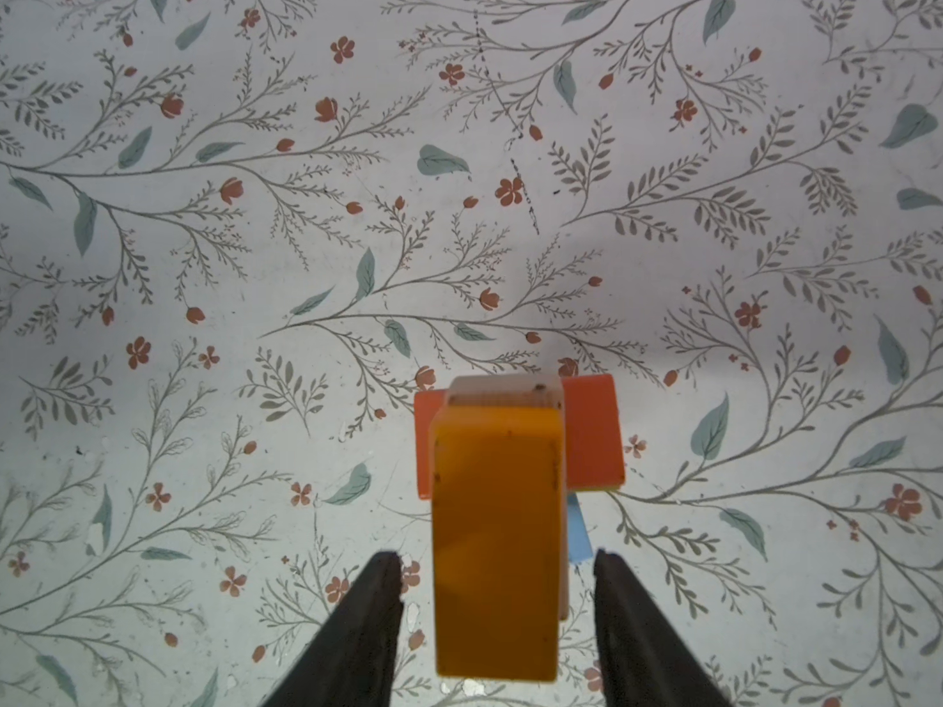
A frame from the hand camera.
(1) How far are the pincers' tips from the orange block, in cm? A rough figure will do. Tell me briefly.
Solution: Roughly 2 cm.
